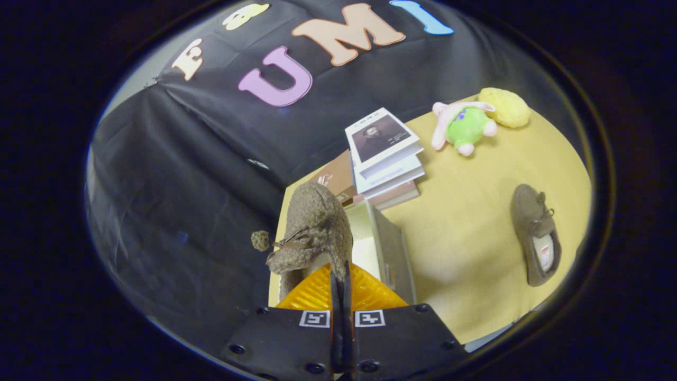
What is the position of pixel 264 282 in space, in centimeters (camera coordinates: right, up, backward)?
(-35.8, -44.5, -64.2)

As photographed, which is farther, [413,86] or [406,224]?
[413,86]

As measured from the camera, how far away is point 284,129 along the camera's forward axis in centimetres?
75.2

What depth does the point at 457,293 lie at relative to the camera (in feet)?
0.738

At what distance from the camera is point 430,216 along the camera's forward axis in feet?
1.171

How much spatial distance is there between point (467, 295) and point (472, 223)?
17.4 cm

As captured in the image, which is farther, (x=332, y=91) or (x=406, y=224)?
(x=332, y=91)

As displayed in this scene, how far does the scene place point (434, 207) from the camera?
363mm

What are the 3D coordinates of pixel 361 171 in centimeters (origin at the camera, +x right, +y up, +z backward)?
(4.4, 7.0, -40.0)

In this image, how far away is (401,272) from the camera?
0.839ft

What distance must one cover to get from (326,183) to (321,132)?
399mm

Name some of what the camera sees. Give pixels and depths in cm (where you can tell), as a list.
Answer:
- open white storage box [383,243]: 22.7 cm
- fuzzy brown slipper [312,227]
- yellow counter [465,243]: 27.5 cm

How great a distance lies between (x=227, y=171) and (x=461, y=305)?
1031mm

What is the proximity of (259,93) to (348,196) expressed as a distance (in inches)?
25.98

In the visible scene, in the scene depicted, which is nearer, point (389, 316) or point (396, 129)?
point (389, 316)

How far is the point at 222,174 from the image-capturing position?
69.9cm

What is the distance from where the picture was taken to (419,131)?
50.4cm

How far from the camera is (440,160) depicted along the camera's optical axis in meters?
0.408
